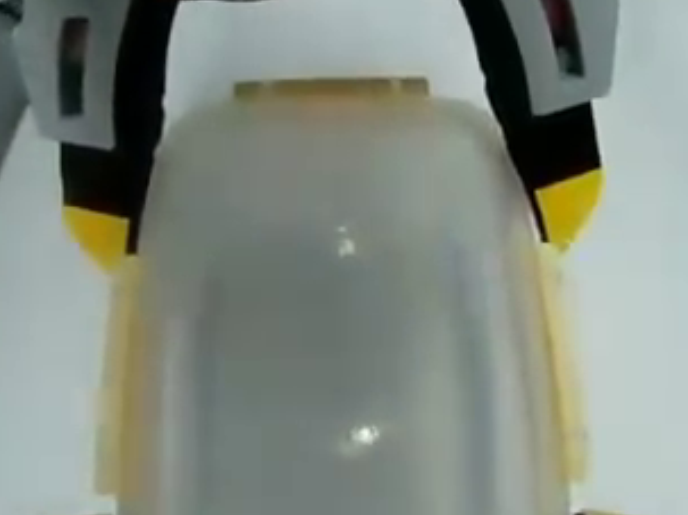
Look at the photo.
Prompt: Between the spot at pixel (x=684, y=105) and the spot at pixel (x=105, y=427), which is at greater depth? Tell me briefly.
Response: I'd go with the spot at pixel (x=684, y=105).

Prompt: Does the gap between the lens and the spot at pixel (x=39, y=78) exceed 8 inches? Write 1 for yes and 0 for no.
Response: 0

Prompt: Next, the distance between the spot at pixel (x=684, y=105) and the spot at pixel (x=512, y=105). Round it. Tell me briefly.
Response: Roughly 10 inches.

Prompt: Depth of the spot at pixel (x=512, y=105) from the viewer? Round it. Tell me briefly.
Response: Approximately 4 inches.

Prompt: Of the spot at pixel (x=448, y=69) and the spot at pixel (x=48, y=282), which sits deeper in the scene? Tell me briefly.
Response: The spot at pixel (x=448, y=69), by depth.

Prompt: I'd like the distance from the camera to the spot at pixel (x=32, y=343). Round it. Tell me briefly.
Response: About 7 inches from the camera.

